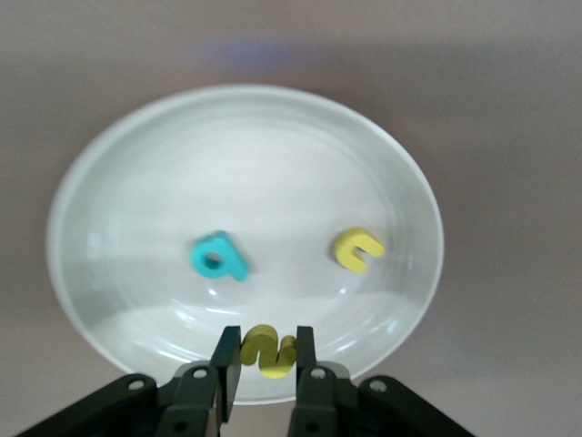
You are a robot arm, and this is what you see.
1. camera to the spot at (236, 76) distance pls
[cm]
roughly 15.8 cm
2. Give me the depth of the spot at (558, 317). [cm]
roughly 25.1 cm
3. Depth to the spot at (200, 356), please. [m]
roughly 0.227 m
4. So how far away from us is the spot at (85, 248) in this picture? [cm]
roughly 17.6 cm
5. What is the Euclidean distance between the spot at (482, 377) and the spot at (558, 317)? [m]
roughly 0.073 m
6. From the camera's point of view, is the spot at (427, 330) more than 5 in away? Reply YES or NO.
YES
